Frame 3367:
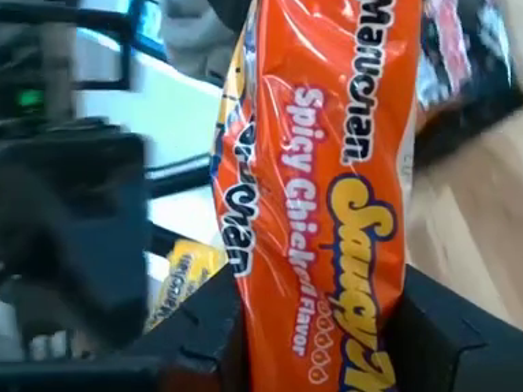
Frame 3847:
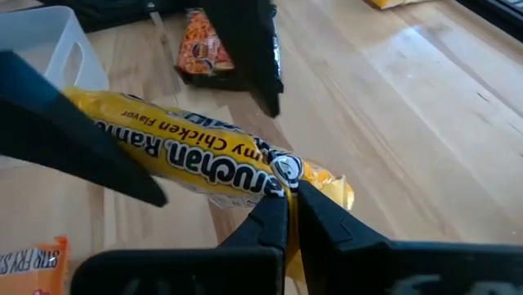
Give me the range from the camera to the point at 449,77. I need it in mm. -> 295 mm
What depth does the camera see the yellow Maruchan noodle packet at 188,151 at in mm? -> 101 mm
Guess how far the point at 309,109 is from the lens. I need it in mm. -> 280 mm
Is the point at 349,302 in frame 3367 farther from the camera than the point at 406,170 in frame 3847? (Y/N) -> N
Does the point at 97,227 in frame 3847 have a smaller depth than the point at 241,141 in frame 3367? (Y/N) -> N
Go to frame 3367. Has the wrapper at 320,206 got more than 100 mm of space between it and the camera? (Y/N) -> N
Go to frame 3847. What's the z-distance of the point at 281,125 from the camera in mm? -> 270 mm
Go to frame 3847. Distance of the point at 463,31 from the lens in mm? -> 339 mm
